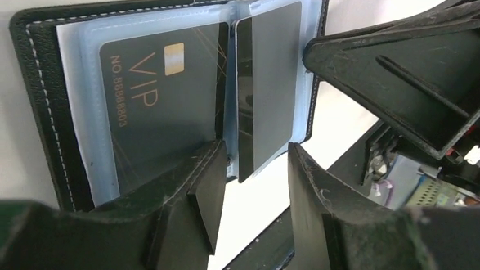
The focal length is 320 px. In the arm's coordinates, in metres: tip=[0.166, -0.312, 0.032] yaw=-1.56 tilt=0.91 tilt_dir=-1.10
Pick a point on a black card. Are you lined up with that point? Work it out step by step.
Black card: pixel (271, 74)
Going straight down, the gripper lands at: (235, 133)
Offset right in the image ≈ 0.029 m
Offset up in the image ≈ 0.022 m
Image right, in the arm's axes = (cos(yaw), sin(yaw)) = (cos(-1.56), sin(-1.56)) = (0.011, -1.000)
Image up, in the arm's axes = (-sin(yaw), cos(yaw)) = (1.000, 0.011)
Move = offset right × image right + offset up × image up = 0.029 × (0.011, -1.000) + 0.022 × (1.000, 0.011) = (0.022, -0.029) m
New position = tip + move = (0.166, -0.312) + (0.022, -0.029) = (0.188, -0.341) m
Length of the move = √(0.022² + (-0.029)²) = 0.036 m
Lined up (within 0.02 m)? 0.036 ≥ 0.02, so no
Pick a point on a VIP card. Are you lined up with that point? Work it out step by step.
VIP card: pixel (155, 107)
Going straight down, the gripper lands at: (235, 133)
Offset right in the image ≈ -0.038 m
Offset up in the image ≈ 0.031 m
Image right, in the arm's axes = (cos(yaw), sin(yaw)) = (cos(-1.56), sin(-1.56)) = (0.011, -1.000)
Image up, in the arm's axes = (-sin(yaw), cos(yaw)) = (1.000, 0.011)
Move = offset right × image right + offset up × image up = -0.038 × (0.011, -1.000) + 0.031 × (1.000, 0.011) = (0.031, 0.038) m
New position = tip + move = (0.166, -0.312) + (0.031, 0.038) = (0.197, -0.274) m
Length of the move = √(0.031² + 0.038²) = 0.049 m
Lined up (within 0.02 m)? 0.049 ≥ 0.02, so no
